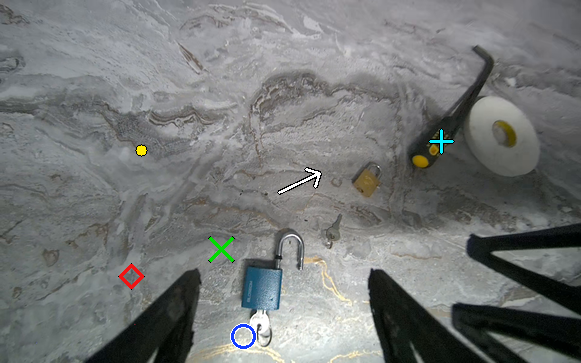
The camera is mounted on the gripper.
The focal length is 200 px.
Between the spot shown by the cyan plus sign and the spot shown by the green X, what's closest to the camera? spot shown by the green X
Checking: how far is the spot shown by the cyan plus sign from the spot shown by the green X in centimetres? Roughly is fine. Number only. 30
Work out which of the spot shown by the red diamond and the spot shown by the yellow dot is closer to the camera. spot shown by the red diamond
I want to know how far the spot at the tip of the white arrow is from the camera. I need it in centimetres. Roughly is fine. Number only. 26
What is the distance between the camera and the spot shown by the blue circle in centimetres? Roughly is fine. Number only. 20
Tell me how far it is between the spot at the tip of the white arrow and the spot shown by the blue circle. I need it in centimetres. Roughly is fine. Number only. 18
